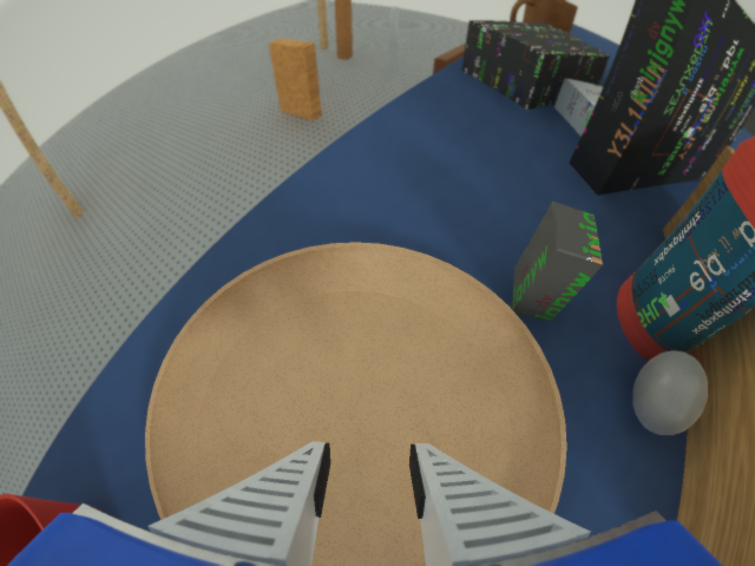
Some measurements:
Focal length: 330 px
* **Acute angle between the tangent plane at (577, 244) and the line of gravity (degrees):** 90°
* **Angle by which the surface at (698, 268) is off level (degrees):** 90°
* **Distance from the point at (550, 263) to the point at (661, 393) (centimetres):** 7.7 centimetres
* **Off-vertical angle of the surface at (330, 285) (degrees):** 73°
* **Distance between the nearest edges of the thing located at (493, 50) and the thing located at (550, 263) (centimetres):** 19.0 centimetres
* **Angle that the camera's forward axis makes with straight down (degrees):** 32°
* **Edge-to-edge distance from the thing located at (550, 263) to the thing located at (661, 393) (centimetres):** 5.1 centimetres
